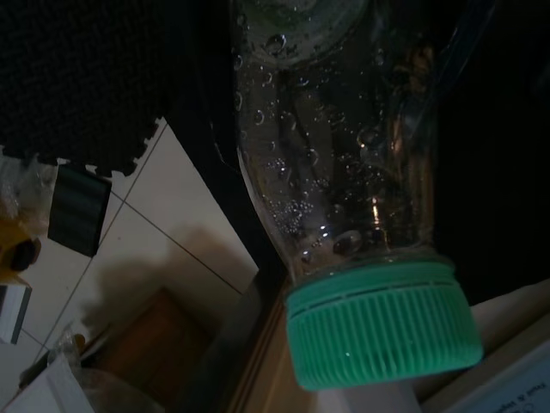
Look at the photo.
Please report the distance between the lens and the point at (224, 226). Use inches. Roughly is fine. 32 in
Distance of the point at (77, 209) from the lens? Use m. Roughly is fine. 0.86 m
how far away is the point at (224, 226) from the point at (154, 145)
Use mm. 252 mm
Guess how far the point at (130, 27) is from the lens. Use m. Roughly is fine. 0.61 m
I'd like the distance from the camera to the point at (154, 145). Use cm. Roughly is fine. 80 cm
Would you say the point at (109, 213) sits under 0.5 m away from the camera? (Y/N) N
